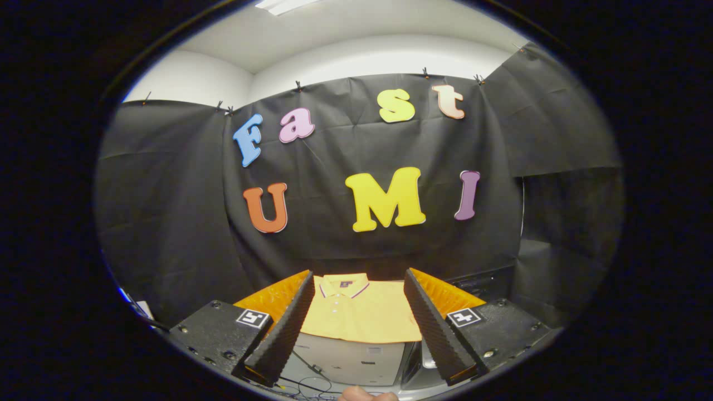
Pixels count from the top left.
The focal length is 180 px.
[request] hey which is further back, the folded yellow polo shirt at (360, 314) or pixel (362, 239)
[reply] Pixel (362, 239) sits farther back.
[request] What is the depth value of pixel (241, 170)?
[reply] Its depth is about 901 millimetres.
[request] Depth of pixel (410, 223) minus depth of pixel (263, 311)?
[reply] Estimated 720 millimetres.
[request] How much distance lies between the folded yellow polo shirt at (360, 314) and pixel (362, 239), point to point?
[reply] Approximately 499 millimetres.
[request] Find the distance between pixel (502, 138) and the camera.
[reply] Approximately 679 millimetres.
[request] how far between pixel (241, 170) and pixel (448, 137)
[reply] approx 1166 millimetres
